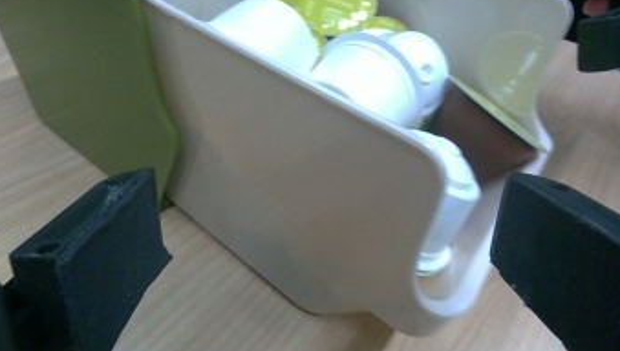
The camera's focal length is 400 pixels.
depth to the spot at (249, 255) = 180 millimeters
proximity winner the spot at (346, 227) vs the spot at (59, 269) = The spot at (59, 269)
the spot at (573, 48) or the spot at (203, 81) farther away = The spot at (573, 48)
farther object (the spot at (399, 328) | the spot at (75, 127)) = The spot at (75, 127)
